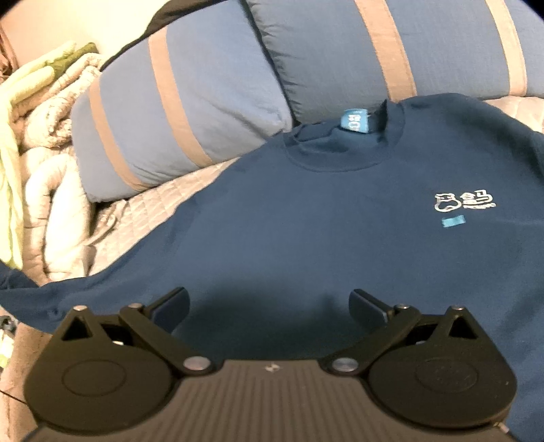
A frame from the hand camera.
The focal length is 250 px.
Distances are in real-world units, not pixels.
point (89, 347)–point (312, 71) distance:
40 cm
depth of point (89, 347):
5 cm
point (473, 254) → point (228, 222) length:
26 cm
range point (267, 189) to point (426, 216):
19 cm
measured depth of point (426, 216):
20 cm
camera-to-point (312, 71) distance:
32 cm
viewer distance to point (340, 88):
33 cm
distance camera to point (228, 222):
30 cm
